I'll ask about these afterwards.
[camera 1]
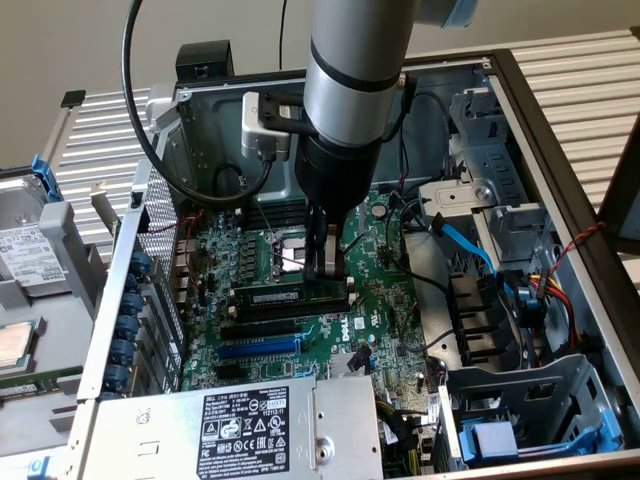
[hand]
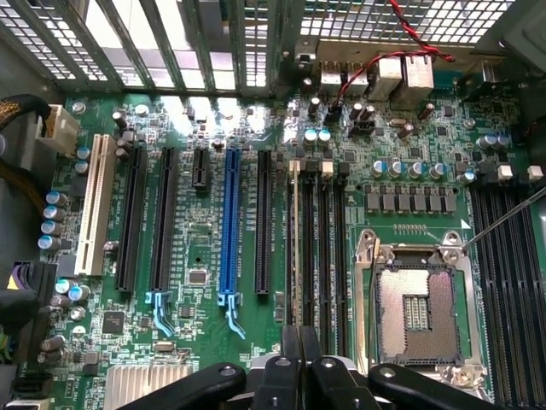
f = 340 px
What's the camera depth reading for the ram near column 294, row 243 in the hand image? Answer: 8.3 inches.
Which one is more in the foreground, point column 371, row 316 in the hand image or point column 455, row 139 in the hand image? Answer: Point column 371, row 316 in the hand image.
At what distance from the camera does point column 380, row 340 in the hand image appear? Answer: 7.9 inches.
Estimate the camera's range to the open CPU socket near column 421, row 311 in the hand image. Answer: 8.1 inches.
